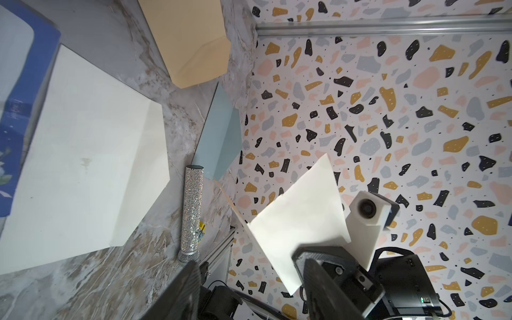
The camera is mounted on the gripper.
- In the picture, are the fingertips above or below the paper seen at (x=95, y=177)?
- The fingertips appear below the paper seen at (x=95, y=177) in the picture.
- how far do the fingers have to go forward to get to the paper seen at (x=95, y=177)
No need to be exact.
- The paper seen at (x=95, y=177): 139 mm.
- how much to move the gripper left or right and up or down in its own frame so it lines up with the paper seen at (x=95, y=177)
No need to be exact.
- It's 204 mm to the left and 28 mm down.
